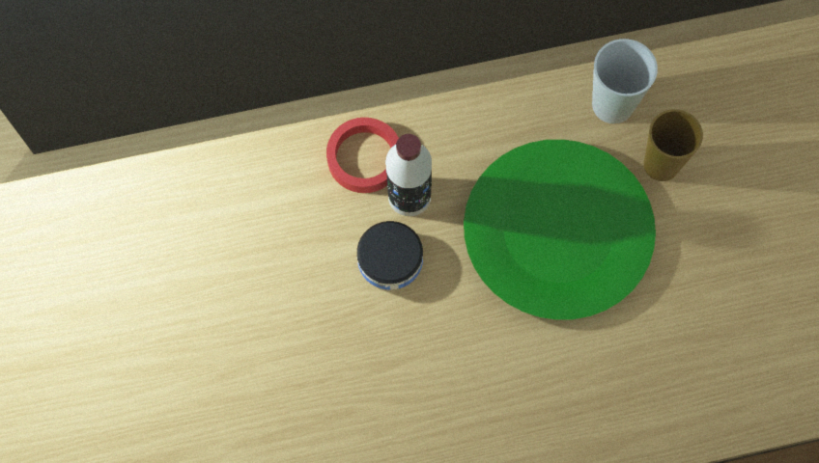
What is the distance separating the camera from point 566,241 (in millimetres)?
1662

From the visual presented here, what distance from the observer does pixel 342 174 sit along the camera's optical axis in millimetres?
1674

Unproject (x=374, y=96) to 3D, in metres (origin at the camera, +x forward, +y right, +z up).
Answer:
(2.485, -0.069, 0.262)

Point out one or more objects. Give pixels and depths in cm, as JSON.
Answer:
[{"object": "plate", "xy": [559, 229], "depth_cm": 166.8}, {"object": "cup", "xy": [673, 141], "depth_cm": 167.7}]

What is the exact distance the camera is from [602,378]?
1.61 m

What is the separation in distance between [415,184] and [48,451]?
1.846ft

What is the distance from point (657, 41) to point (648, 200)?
0.93 meters

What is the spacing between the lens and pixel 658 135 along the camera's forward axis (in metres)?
1.66

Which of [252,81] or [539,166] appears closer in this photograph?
[539,166]

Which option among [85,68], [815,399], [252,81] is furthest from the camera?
[252,81]

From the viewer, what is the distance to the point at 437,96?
68.35 inches

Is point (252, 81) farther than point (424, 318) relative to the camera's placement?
Yes

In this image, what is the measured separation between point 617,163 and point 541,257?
0.537 ft

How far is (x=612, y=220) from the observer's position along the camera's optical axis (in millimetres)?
1671

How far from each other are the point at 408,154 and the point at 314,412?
34.7 centimetres

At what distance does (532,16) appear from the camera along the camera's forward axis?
2.37 metres

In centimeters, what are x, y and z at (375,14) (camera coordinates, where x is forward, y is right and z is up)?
(223.5, -6.0, 38.0)

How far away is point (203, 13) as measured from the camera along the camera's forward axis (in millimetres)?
2102
